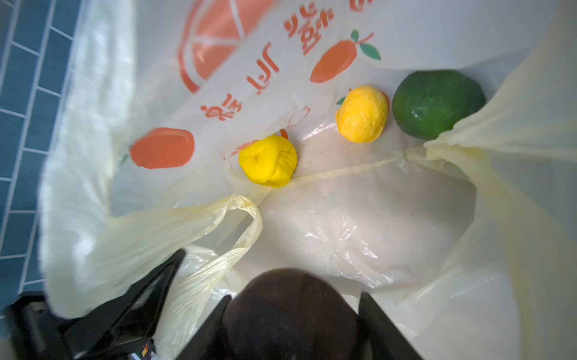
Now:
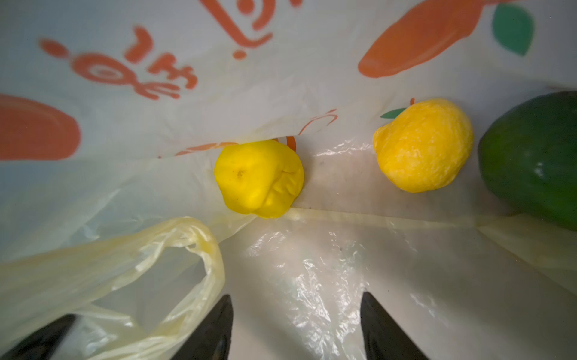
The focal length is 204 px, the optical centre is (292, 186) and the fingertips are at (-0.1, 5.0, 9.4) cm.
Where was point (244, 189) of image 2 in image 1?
[260, 166]
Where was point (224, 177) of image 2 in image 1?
[246, 162]
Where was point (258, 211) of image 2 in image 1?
[271, 181]
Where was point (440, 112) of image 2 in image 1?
[362, 92]
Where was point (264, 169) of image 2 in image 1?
[270, 150]
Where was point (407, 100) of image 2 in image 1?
[347, 90]
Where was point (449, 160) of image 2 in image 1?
[373, 117]
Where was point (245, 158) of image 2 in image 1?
[258, 147]
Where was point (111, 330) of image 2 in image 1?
[205, 258]
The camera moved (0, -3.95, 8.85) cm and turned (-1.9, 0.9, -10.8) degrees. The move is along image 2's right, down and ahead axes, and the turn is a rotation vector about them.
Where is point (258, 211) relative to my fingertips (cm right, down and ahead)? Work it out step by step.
In image 1: (271, 181)
Lens distortion: small
With the camera's turn undone = (271, 181) rotated by (1.9, -0.9, 10.8) degrees = (270, 170)
Parallax in y = 170 − 211 = -41 px
Pixels from centre = 170 − 186 = -16 px
Depth = (focal length × move down − pixels from centre × move ahead) / parallax = (204 × (-3.95) − (-16) × 8.85) / (-41) = (-805.8 − (-141.6)) / (-41) = -664.2 / (-41) = 16.2 cm
Right of the camera = (x − centre x) × depth / focal length = (258 − 292) × 16.2 / 204 = -2.7 cm
Down from the camera = (y − centre y) × depth / focal length = (211 − 186) × 16.2 / 204 = 2.0 cm
From the fingertips = (right, down, depth) − fingertips = (-2.7, 2.0, 16.2) − (-0.1, 5.0, 9.4) = (-2.6, -3.0, 6.8) cm
Between the fingers? no
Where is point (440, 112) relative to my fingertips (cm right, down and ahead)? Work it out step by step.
In image 1: (362, 92)
Lens distortion: small
With the camera's turn undone = (362, 92) rotated by (1.9, -0.9, 10.8) degrees = (377, 99)
Parallax in x = 377 − 440 = -63 px
Pixels from centre = 377 − 292 = 85 px
Depth = (focal length × move right − pixels from centre × move ahead) / parallax = (204 × 0 − 85 × 8.85) / (-63) = (0 − 752.25) / (-63) = -752.25 / (-63) = 11.9 cm
Right of the camera ≈ 8.6 cm
Down from the camera ≈ -4.1 cm
From the fingertips = (right, down, depth) − fingertips = (8.6, -4.1, 11.9) − (-0.1, 5.0, 9.4) = (8.7, -9.1, 2.5) cm
Between the fingers? no
